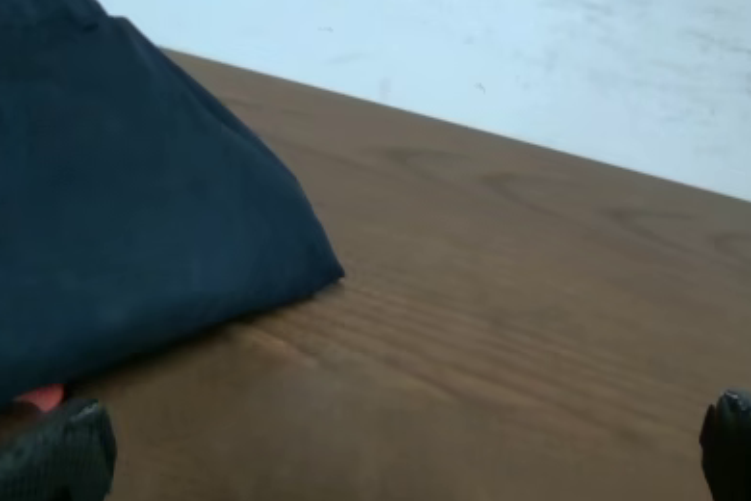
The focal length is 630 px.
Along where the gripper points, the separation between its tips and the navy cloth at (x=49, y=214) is 0.161 metres.
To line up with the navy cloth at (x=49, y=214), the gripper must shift left.
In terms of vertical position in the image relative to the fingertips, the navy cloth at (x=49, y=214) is further up.
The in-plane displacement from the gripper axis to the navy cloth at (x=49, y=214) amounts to 0.151 metres left and 0.045 metres down.
